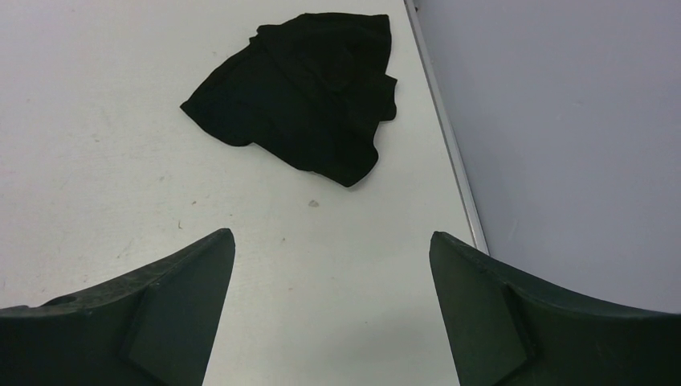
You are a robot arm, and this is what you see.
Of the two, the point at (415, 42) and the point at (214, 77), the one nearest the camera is the point at (214, 77).
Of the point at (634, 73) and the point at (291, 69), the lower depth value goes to the point at (634, 73).
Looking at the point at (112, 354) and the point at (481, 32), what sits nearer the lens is the point at (112, 354).
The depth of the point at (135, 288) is 0.08 metres.
